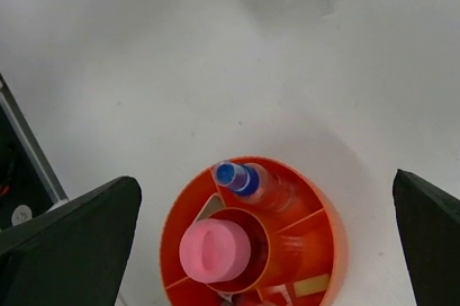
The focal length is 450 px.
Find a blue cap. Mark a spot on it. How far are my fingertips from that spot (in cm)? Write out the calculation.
Where the fingertips would meet: pixel (265, 184), depth ≈ 14.9 cm
Blue cap: pixel (237, 177), depth ≈ 30.1 cm
Ahead = object depth - fingertip depth = 30.1 - 14.9 = 15.2 cm
Right of the fingertips ≈ -2.4 cm
Down from the fingertips ≈ 1.5 cm
Straight-line distance = √(ahead² + right² + down²) = √(15.2² + (-2.4)² + 1.5²) = 15.5 cm
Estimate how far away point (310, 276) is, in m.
0.38
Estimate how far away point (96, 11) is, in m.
0.59
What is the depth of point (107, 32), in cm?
57.6
